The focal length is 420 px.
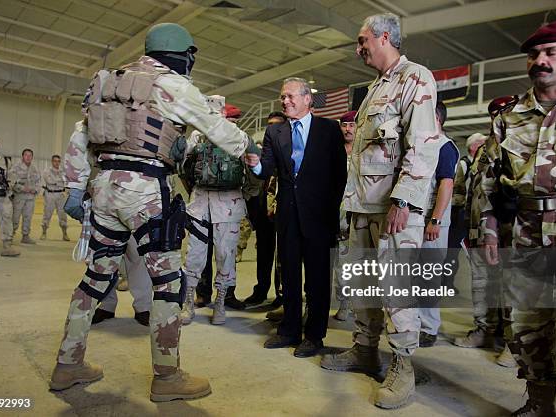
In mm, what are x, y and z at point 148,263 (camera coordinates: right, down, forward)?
(-631, 268, 2066)

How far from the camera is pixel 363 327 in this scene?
2502mm

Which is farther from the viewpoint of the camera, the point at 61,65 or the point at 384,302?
the point at 61,65

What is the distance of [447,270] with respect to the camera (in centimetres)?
409

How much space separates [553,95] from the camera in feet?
6.06

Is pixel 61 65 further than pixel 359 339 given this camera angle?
Yes

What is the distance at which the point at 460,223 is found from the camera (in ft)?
12.8

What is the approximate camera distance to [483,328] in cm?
309

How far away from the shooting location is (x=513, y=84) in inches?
452

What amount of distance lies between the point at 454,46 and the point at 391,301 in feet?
31.2

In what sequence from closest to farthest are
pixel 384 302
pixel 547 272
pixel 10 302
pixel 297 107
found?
pixel 547 272, pixel 384 302, pixel 297 107, pixel 10 302

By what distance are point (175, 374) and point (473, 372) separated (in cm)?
174

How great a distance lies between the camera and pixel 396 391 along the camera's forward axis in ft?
6.77

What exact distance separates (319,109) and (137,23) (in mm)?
4936

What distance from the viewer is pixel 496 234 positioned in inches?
81.4

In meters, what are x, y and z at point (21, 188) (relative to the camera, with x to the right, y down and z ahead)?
(-4.50, -0.36, 7.42)

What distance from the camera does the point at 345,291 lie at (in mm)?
3385

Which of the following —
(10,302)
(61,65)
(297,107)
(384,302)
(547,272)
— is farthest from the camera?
(61,65)

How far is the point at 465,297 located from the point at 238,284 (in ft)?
8.61

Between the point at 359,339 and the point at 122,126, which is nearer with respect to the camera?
the point at 122,126

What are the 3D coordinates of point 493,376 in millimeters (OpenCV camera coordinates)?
(1258, 981, 2486)

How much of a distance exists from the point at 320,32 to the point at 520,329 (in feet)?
26.3

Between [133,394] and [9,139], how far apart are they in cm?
1705
